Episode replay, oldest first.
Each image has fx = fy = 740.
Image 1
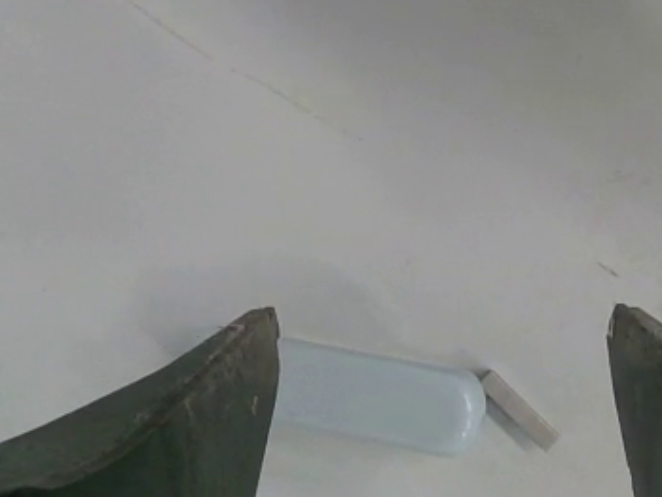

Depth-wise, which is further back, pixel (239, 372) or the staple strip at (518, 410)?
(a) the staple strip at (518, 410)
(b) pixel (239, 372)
a
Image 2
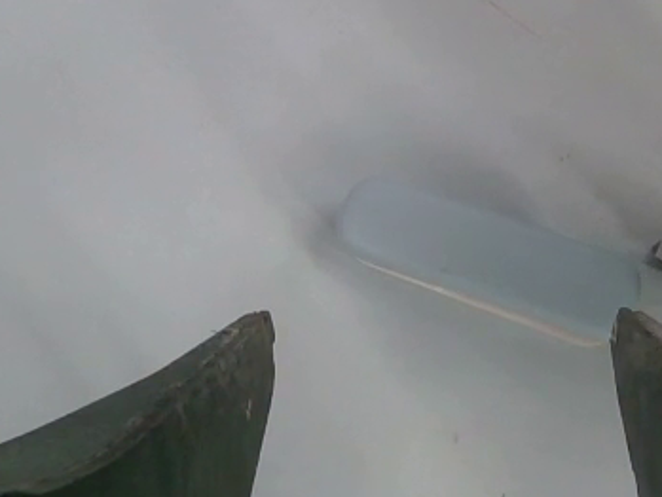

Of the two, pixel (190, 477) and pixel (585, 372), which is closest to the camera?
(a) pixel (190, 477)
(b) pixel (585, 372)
a
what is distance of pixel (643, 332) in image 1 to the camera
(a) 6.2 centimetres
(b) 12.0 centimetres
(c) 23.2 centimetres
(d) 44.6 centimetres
b
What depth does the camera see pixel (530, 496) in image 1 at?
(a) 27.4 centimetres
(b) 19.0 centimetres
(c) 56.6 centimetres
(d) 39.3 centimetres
a
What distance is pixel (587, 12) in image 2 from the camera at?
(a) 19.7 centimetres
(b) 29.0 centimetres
b
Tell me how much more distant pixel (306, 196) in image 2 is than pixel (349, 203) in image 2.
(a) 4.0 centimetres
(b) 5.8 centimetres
a
